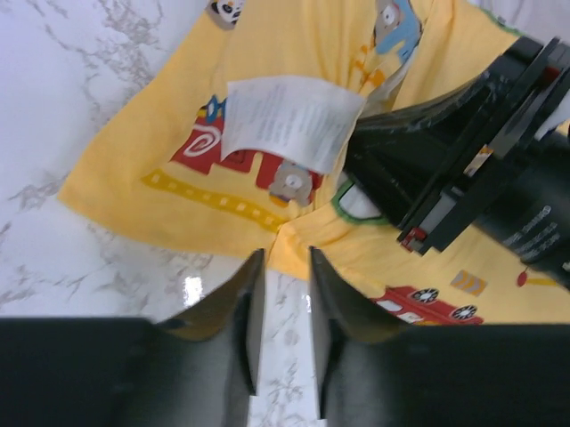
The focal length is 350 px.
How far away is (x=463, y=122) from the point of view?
14.7 cm

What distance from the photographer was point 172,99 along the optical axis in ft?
0.75

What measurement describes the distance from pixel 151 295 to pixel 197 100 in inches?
5.14

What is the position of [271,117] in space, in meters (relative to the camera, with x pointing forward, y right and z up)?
(0.183, -0.010, 0.051)

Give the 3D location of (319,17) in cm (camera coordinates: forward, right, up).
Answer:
(18.7, 1.6, 10.7)

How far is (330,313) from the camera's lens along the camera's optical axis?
0.08 m

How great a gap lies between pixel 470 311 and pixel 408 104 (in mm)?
166

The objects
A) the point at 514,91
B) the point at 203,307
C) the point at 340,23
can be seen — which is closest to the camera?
the point at 203,307

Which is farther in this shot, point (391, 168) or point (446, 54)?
point (446, 54)

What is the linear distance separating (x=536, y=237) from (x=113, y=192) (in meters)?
0.22

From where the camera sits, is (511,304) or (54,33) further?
(511,304)

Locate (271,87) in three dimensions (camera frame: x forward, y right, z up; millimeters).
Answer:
(186, -10, 68)

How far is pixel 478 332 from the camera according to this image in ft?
0.12

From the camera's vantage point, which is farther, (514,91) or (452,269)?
(452,269)

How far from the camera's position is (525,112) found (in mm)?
127

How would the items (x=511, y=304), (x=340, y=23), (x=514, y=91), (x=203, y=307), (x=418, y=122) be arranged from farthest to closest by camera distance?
(x=511, y=304) → (x=340, y=23) → (x=418, y=122) → (x=514, y=91) → (x=203, y=307)

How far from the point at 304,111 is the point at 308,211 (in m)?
0.06

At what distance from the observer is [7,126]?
0.628 feet

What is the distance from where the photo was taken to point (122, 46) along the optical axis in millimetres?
229

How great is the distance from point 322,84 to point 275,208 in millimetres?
75

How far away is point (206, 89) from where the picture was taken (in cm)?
23.6

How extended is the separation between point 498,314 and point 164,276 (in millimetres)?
257

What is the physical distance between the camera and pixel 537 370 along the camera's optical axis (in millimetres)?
34
